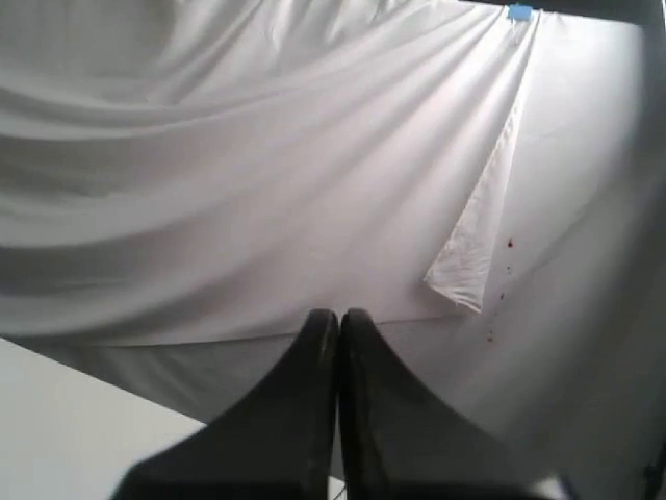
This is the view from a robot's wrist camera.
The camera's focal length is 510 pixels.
the spot at (177, 182) distance to camera: 5 feet
distance from the spot at (90, 21) to the spot at (532, 175): 4 feet
direct distance the spot at (361, 34)–the spot at (369, 296): 2 feet
